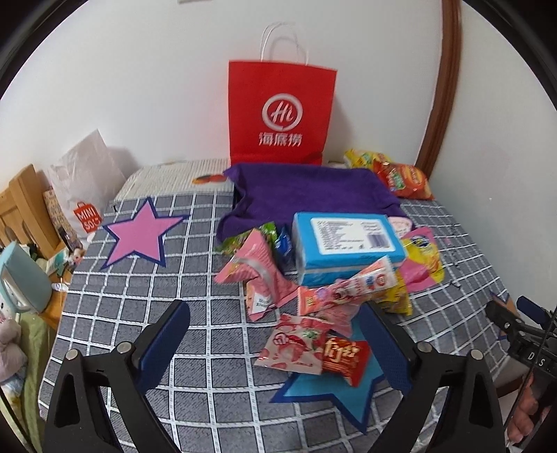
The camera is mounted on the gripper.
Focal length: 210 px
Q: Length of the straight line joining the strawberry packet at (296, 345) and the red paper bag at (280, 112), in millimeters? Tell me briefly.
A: Straight-line distance, the strawberry packet at (296, 345) to the red paper bag at (280, 112): 425 millimeters.
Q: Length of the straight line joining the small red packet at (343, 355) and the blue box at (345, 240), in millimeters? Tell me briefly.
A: Straight-line distance, the small red packet at (343, 355) to the blue box at (345, 240): 144 millimeters.
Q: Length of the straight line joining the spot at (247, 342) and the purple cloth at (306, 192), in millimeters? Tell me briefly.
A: Straight-line distance, the spot at (247, 342) to the purple cloth at (306, 192): 326 millimeters.
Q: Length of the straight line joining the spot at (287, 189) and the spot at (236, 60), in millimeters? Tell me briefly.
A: Straight-line distance, the spot at (287, 189) to the spot at (236, 60): 297 millimeters.
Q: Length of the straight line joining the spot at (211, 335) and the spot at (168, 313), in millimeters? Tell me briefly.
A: Straight-line distance, the spot at (211, 335) to the spot at (168, 313): 159 millimeters.
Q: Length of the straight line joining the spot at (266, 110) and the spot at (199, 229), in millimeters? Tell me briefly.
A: Straight-line distance, the spot at (266, 110) to the spot at (199, 229): 278 millimeters.
